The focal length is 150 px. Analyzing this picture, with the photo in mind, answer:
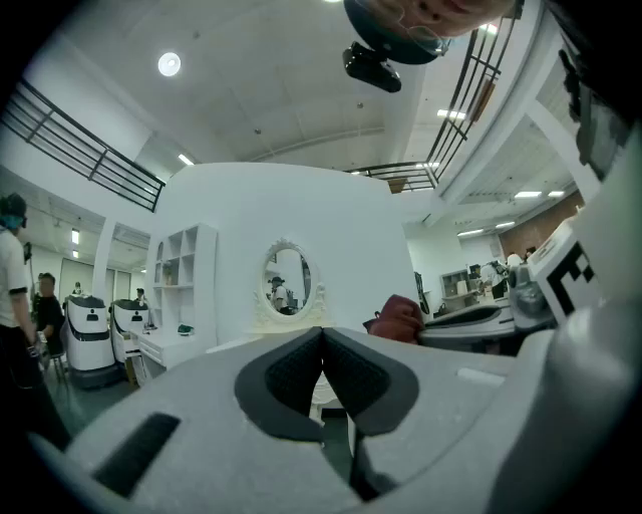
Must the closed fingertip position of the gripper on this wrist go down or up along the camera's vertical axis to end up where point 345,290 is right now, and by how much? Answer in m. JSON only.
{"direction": "down", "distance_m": 0.251}

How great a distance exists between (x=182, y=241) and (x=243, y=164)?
132.8 cm

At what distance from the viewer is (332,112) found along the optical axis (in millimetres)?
3685

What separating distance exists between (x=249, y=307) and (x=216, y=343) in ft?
1.86

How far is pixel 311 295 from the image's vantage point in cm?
120.7

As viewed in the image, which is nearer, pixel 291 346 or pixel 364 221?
pixel 291 346

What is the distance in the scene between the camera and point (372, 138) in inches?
171.67

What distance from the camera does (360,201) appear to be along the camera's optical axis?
1.37 meters

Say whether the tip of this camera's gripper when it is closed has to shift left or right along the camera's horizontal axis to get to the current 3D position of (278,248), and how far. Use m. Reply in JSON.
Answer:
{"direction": "left", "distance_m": 0.392}

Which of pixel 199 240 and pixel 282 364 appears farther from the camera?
pixel 199 240

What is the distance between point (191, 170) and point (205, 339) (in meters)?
3.05

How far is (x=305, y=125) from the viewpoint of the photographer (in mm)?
4066

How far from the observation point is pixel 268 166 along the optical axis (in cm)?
173.6

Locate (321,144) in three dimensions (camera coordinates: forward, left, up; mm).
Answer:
(4651, -60, 3811)

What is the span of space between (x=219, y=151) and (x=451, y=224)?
7.98 meters

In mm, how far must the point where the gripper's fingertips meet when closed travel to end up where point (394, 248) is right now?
1262

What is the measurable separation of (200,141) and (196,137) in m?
0.20

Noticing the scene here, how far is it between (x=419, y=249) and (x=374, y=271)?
3.58 m

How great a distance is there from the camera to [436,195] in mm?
2853

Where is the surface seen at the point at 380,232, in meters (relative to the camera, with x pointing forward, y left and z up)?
(1.260, -0.528, 0.179)

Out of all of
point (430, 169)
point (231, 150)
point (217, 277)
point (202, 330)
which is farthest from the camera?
point (231, 150)

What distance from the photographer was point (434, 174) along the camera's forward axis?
2.91 m

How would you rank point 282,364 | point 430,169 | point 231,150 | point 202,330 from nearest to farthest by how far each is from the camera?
point 282,364 < point 202,330 < point 430,169 < point 231,150

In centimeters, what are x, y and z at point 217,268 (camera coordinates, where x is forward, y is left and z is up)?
(150.2, 114.1, -17.3)

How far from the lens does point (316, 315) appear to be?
1159mm

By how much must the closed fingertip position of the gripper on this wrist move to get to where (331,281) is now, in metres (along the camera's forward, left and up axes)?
(1.128, -0.089, -0.183)

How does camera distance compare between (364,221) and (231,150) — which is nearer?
(364,221)
